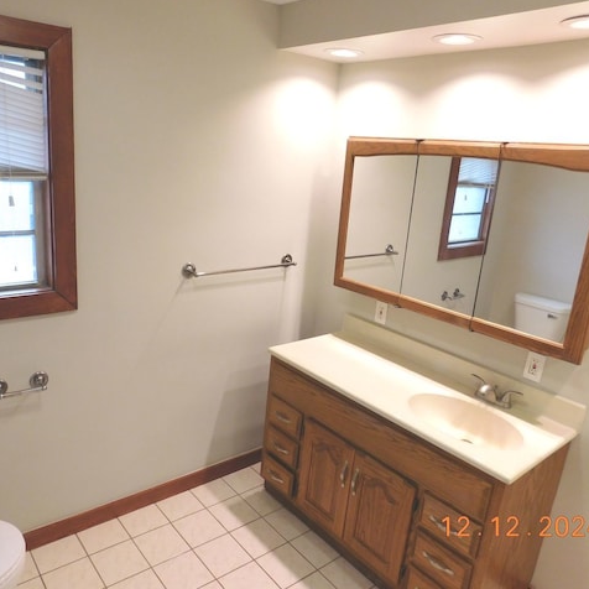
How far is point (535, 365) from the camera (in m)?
1.883
